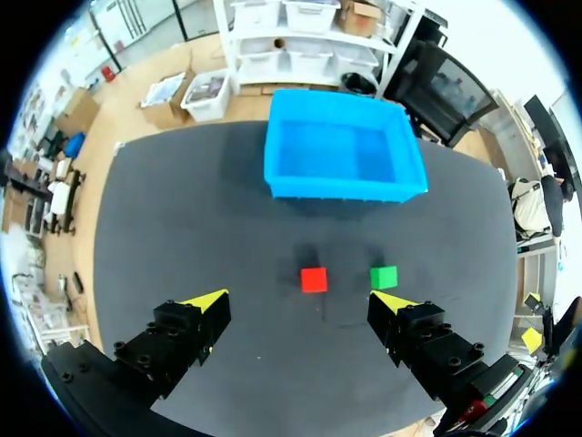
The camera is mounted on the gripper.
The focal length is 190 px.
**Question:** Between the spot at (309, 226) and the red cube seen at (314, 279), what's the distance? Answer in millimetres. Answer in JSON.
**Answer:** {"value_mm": 80}

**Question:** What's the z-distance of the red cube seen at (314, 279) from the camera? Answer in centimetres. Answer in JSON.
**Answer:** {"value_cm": 23.4}

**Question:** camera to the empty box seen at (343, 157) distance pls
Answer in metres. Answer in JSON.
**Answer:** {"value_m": 0.306}

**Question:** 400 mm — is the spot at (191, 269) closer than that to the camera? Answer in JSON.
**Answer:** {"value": true}

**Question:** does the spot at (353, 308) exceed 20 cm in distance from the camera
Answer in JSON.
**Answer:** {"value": true}

